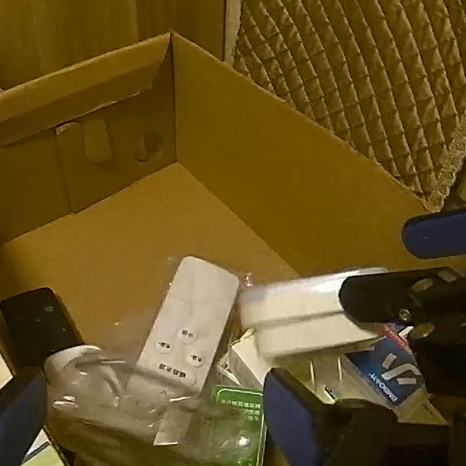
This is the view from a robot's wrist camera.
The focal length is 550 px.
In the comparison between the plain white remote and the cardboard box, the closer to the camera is the plain white remote.
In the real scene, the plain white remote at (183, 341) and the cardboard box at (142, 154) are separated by 8 in, point to point.
